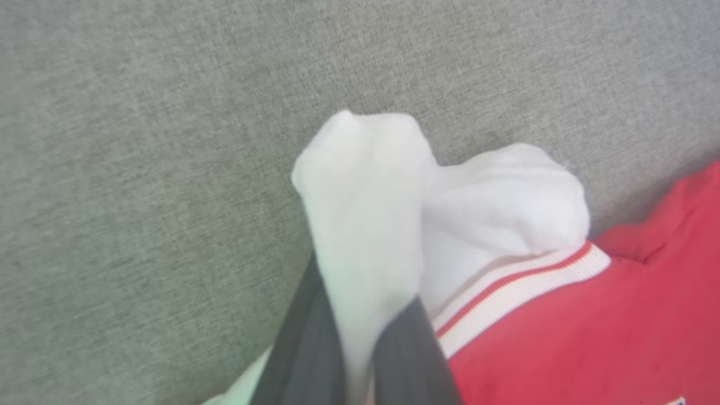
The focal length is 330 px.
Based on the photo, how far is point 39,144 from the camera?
4.13 inches

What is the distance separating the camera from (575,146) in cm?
13.2

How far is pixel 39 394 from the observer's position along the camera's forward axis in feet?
0.355

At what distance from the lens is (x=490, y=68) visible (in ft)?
0.408

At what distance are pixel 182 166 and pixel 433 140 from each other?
0.087 m

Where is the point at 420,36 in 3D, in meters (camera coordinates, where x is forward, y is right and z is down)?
(0.120, 0.023, -0.062)

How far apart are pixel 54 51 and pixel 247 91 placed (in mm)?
63

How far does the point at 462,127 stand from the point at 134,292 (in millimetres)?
127

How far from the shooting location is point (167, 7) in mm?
109

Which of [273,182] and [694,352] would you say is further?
[694,352]

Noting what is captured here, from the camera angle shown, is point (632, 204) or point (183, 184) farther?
point (632, 204)

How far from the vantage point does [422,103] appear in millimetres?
121

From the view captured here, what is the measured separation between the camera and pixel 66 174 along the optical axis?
106 millimetres

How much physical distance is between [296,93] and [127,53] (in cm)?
5.6

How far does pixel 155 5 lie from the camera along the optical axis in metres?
0.109

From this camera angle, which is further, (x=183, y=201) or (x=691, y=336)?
(x=691, y=336)

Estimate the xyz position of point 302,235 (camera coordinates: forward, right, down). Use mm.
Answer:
(116, -20, 11)

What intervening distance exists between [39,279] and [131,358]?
0.038m

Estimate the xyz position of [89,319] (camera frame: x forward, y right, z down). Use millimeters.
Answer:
(109, -87, 38)

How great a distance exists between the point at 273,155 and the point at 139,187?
0.142 feet

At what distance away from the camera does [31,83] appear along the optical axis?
104 millimetres
